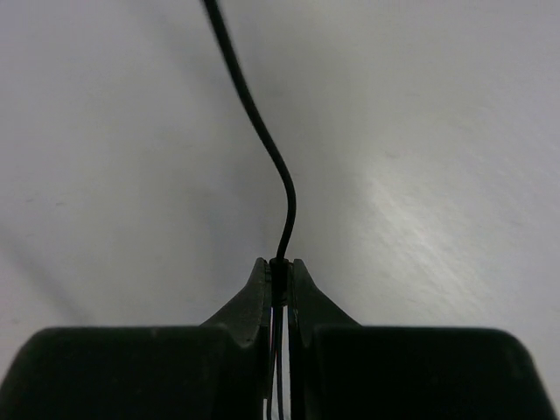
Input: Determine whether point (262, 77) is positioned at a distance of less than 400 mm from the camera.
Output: yes
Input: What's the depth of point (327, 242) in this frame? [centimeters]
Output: 16.9 cm
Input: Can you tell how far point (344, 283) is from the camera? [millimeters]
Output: 172 mm
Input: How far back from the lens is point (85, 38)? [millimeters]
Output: 166 mm
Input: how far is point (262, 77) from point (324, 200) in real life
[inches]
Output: 2.5 in
